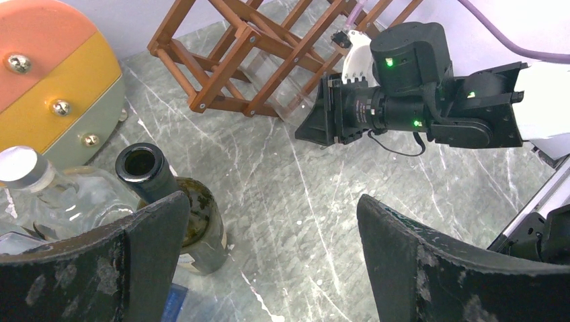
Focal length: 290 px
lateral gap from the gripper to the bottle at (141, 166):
left: 86 mm
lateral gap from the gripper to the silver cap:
left: 204 mm
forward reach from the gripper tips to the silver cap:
62 mm
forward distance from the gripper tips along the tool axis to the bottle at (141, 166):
34 mm
